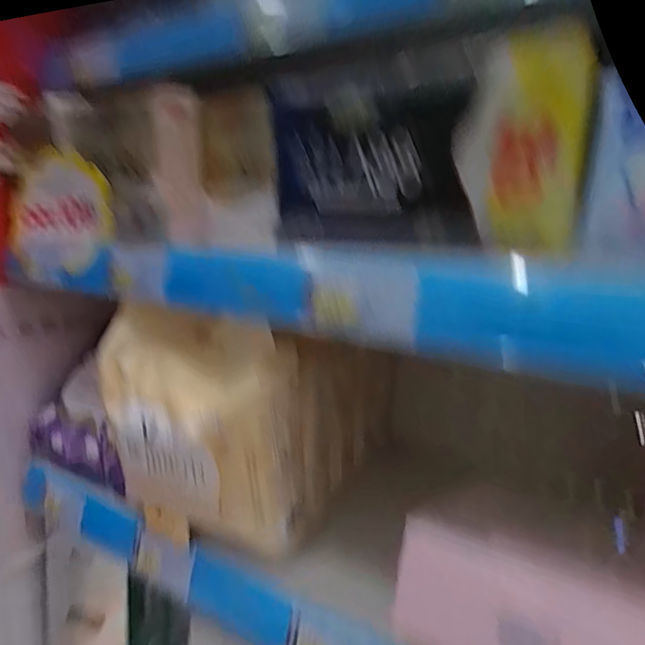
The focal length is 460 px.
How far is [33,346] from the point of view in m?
0.510

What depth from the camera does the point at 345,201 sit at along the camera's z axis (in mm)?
251

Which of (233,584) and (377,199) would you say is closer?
(377,199)

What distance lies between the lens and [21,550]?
1.656ft

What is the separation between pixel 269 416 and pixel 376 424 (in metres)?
0.247

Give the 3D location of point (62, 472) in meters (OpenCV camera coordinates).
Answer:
(-0.251, 0.144, 0.443)

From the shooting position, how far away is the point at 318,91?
244 millimetres

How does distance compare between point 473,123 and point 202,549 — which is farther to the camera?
point 202,549

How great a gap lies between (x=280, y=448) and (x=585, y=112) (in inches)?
9.86

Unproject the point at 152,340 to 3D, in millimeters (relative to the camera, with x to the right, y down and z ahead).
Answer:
(-124, 13, 333)

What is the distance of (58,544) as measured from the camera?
0.481 metres

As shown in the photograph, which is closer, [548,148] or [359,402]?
[548,148]

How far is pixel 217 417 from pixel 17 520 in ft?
1.230

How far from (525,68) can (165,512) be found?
35.8 cm

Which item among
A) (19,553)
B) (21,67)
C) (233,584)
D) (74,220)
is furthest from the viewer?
(19,553)

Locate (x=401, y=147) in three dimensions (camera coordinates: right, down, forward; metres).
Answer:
(0.039, -0.086, 0.226)

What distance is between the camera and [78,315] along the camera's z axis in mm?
500

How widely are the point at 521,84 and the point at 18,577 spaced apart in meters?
0.655

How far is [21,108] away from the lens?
42.9cm

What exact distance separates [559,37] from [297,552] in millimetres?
340

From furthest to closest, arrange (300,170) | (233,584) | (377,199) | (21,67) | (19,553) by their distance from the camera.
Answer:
(19,553) → (21,67) → (233,584) → (300,170) → (377,199)

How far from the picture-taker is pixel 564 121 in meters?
0.197

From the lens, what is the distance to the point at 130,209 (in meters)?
0.341
